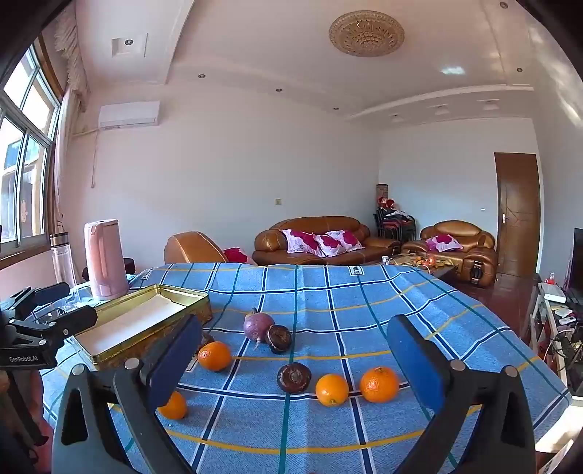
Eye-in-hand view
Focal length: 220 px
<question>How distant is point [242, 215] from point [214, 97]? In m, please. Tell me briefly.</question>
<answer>Measured in 3D, the distance from point [214, 97] to point [242, 215] is 1.70 metres.</answer>
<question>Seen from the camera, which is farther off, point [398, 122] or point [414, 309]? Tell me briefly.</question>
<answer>Of point [398, 122] and point [414, 309], the camera is farther from point [398, 122].</answer>
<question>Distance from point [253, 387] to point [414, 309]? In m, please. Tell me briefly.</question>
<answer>The distance from point [414, 309] to point [253, 387] is 0.30 metres.</answer>
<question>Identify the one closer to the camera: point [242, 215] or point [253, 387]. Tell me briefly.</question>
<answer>Comparing point [242, 215] and point [253, 387], the smaller distance from the camera belongs to point [253, 387].</answer>
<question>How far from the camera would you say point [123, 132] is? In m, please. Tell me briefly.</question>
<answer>Point [123, 132] appears at a camera distance of 1.75 metres.</answer>
